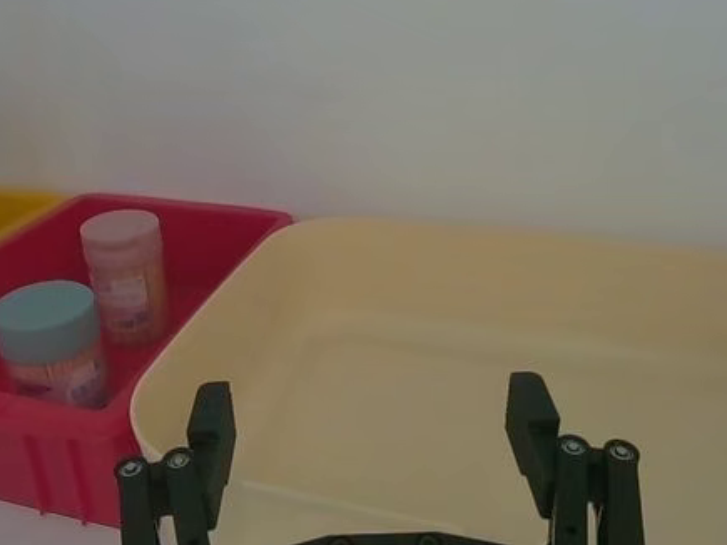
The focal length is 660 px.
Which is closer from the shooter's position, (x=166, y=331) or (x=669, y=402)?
(x=669, y=402)

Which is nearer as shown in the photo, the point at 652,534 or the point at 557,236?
the point at 652,534

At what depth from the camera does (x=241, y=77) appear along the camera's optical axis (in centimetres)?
43.7

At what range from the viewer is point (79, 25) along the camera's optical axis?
449 millimetres

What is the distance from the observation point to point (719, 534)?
31.0cm

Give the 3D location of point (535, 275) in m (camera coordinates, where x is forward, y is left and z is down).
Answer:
(0.421, -0.108, 0.001)

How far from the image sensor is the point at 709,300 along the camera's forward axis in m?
0.40

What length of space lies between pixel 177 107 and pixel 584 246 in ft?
0.95

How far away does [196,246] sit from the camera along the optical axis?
489 millimetres

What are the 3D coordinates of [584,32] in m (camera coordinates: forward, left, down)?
(0.373, -0.125, -0.136)

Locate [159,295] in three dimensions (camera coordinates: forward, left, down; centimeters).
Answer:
(43.5, 13.6, 1.5)

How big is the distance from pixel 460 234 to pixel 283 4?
0.18 metres

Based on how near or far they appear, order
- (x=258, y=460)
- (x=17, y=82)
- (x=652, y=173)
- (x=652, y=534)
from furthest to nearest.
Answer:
(x=17, y=82) > (x=652, y=173) > (x=258, y=460) > (x=652, y=534)

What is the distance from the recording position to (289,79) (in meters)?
0.43

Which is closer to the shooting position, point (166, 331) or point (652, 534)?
point (652, 534)

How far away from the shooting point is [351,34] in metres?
0.40

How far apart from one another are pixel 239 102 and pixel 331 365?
0.19 meters

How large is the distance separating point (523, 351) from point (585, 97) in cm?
16.1

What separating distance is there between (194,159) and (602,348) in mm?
311

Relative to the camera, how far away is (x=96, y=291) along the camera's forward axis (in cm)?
42.0

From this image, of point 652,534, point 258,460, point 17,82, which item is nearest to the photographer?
point 652,534

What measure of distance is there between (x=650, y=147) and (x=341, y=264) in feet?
0.67

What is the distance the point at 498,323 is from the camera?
0.44 m
